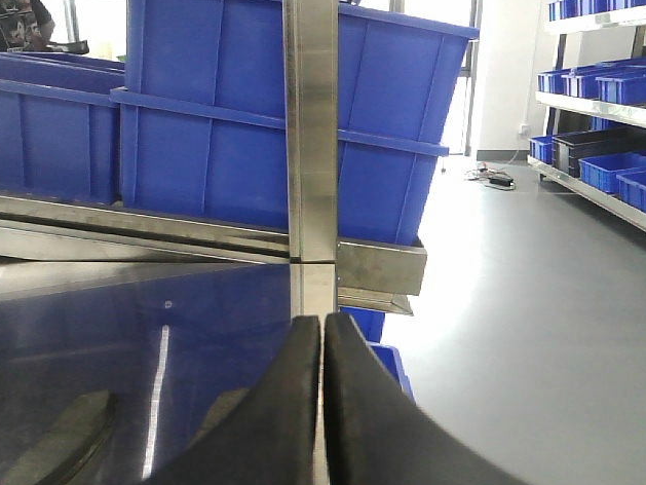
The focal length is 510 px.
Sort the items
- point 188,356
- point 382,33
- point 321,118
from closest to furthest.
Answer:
point 188,356, point 321,118, point 382,33

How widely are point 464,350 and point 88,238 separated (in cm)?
179.1

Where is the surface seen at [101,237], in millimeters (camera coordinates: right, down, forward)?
(-295, -6, 676)

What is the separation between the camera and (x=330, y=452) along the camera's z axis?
8.8 cm

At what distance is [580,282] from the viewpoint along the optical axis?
2.719m

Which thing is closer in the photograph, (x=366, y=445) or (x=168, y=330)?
(x=366, y=445)

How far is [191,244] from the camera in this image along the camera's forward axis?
0.712m

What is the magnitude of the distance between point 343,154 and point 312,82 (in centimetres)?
14.6

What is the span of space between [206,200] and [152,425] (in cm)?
41.9

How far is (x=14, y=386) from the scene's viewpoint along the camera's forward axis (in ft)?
1.355

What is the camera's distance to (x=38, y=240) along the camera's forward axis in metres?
0.666

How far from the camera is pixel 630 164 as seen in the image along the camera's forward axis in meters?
3.475

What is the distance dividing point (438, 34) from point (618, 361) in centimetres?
191.2

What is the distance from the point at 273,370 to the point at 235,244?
0.630 m

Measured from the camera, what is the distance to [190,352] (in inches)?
18.05

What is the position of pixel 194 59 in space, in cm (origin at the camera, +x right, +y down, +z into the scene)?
(-17.1, -24.5, 67.1)

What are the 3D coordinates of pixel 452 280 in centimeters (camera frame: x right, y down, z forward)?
(70.0, 20.3, 276.4)

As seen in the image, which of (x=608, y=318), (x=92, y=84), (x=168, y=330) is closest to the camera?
(x=168, y=330)

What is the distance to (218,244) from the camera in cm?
71.5

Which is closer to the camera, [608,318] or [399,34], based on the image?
[399,34]

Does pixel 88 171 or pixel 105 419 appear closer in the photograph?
pixel 105 419

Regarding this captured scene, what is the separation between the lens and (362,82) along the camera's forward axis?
2.225 feet

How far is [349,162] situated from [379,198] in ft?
0.229
